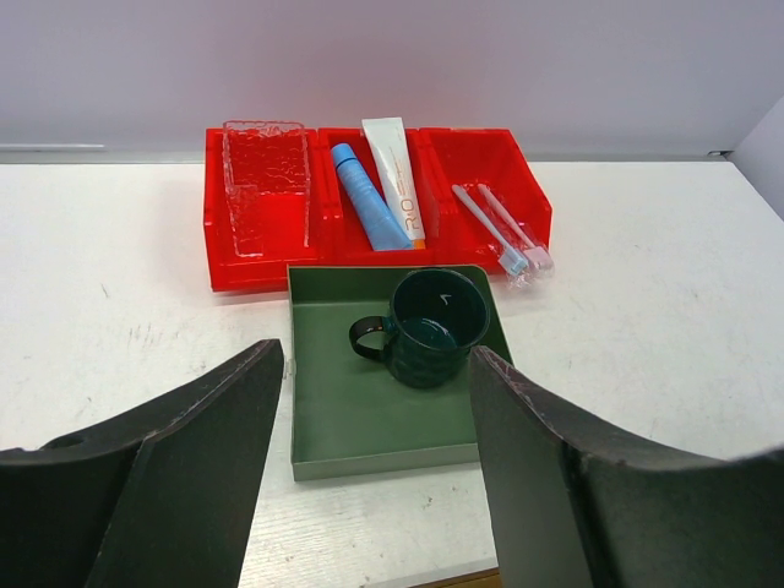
[request] Give the distance from the end effector fingertips to the bin located at [245, 267]. Reply in plain English.
[reply] Straight-line range from the fingertips to the bin located at [245, 267]: 35 cm.
[request] Distance from the jaw tips to the white tube located at [395, 178] along the approach axis? Answer in a sentence.
[reply] Along where the gripper points, the separation between its tips and the white tube located at [395, 178] is 36 cm.
